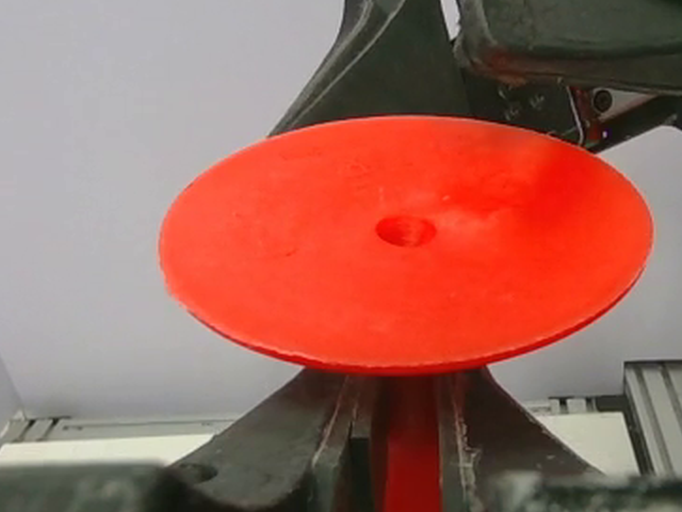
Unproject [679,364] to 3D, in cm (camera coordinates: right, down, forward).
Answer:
(39.2, 12.6, 81.3)

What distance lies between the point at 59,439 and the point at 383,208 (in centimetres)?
89.1

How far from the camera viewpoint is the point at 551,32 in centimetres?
12.5

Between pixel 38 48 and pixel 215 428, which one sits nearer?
pixel 38 48

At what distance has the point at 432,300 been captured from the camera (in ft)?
0.316

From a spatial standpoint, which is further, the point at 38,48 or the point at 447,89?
the point at 38,48

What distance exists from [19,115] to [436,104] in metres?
0.661

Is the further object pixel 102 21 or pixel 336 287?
pixel 102 21

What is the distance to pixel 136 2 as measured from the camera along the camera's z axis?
2.281 ft

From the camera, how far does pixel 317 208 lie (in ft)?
0.397

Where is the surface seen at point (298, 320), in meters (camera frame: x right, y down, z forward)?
(-0.005, 0.008, 0.096)

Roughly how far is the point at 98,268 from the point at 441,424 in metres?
0.804

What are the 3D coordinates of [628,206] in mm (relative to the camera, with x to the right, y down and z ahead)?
(46, -8, 114)

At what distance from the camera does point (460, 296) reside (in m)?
0.097

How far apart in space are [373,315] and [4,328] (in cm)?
90.7

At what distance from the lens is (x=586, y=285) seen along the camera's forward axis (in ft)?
0.321

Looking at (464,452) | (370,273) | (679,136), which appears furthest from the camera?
(679,136)

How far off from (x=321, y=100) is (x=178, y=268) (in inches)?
3.46

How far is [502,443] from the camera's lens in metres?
0.084

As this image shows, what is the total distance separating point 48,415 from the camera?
968 mm

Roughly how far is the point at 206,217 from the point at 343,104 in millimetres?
78

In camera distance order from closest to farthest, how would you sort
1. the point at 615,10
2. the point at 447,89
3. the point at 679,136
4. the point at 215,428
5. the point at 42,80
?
the point at 615,10
the point at 447,89
the point at 679,136
the point at 42,80
the point at 215,428

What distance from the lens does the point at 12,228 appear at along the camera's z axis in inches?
33.01
